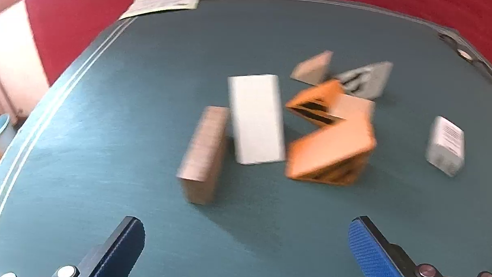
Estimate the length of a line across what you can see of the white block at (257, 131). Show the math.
Real size ~ 6.0 cm
Endpoints: (252, 75), (261, 163)
Apparent size = sqrt((261 - 252)**2 + (163 - 75)**2) = 88 px
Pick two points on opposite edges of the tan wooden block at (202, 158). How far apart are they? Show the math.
Real size ~ 6.4 cm
Endpoints: (189, 202), (219, 107)
Apparent size = sqrt((219 - 189)**2 + (202 - 107)**2) = 100 px
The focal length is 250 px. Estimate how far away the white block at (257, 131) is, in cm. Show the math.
Depth = focal length * real size / apparent size = 250 * 6.0 / 88 = 17.0 cm
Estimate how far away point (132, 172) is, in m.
0.165
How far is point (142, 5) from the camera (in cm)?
40.2
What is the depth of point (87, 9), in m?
0.474
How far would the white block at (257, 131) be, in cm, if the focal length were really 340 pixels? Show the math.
Depth = focal length * real size / apparent size = 340 * 6.0 / 88 = 23.2 cm
